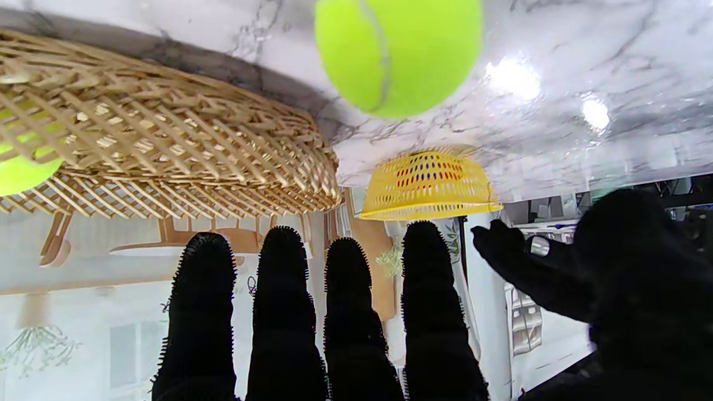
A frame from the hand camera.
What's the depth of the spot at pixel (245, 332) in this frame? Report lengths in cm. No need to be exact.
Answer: Approximately 73 centimetres.
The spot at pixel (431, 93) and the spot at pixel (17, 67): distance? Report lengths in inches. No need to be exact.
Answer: Straight line: 7 inches.
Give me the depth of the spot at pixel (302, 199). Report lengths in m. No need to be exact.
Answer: 0.34 metres, roughly.
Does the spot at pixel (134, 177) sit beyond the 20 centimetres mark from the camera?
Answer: Yes.
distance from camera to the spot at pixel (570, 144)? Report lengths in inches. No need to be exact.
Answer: It's roughly 16 inches from the lens.
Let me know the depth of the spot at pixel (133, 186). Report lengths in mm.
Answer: Somewhere near 337 millimetres.
